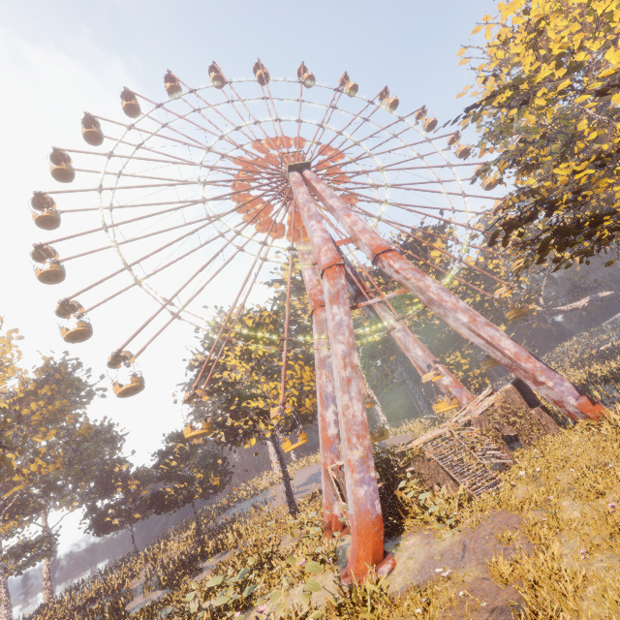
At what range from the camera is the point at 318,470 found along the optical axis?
4656 cm

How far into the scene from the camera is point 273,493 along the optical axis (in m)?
42.3

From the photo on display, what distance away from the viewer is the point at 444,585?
9227 millimetres

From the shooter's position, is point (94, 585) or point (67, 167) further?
point (94, 585)

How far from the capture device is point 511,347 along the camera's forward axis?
18922 millimetres

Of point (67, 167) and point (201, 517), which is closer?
point (67, 167)

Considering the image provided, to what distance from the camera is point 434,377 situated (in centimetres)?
2278

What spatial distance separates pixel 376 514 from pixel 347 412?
14.9 ft

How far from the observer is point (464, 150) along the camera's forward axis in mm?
35469

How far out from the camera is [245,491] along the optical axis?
1982 inches

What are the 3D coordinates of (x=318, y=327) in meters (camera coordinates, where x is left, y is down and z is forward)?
(-0.68, 1.49, 25.78)

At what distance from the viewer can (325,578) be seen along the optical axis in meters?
13.8

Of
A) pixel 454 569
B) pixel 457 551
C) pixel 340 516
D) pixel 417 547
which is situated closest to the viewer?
pixel 454 569

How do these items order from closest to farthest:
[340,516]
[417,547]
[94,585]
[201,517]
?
1. [417,547]
2. [340,516]
3. [94,585]
4. [201,517]

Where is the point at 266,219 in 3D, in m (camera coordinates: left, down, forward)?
(3.98, -8.36, 28.62)

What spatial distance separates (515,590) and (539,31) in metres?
20.5

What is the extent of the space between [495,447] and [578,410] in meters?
5.24

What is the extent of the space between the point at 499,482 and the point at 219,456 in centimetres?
2840

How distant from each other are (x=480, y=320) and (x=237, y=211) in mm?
20569

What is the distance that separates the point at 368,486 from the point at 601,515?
801 centimetres

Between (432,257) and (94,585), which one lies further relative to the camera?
(432,257)

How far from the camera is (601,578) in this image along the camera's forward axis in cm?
695

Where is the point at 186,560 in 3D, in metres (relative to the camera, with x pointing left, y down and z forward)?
(10.88, 22.06, 27.31)
